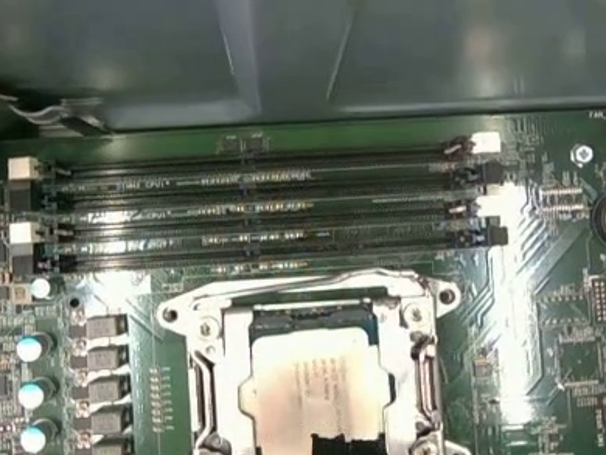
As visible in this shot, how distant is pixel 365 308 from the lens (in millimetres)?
208

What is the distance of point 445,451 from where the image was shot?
208 millimetres

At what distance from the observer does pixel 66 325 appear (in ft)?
0.685

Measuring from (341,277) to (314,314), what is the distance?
0.052 ft

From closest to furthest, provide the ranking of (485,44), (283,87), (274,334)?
1. (485,44)
2. (283,87)
3. (274,334)

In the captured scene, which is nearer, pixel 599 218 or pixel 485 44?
pixel 485 44

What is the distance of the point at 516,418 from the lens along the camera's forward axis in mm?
212

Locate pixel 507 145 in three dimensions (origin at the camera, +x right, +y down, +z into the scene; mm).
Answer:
(73, -29, 219)

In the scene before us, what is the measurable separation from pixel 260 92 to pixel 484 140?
0.075 metres

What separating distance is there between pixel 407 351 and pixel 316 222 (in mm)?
53

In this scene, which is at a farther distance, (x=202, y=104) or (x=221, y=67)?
(x=202, y=104)

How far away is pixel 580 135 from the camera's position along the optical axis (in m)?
0.219

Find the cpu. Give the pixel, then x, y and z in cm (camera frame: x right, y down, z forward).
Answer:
(313, 385), at (0.3, 5.2, 20.2)

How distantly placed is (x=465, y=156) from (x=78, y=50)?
0.412ft

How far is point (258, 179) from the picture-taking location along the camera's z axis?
0.213 m

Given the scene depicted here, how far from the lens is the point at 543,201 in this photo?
8.55 inches

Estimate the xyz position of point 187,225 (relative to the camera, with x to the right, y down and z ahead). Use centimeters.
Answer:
(-3.9, -0.1, 21.1)

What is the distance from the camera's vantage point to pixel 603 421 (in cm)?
21.3
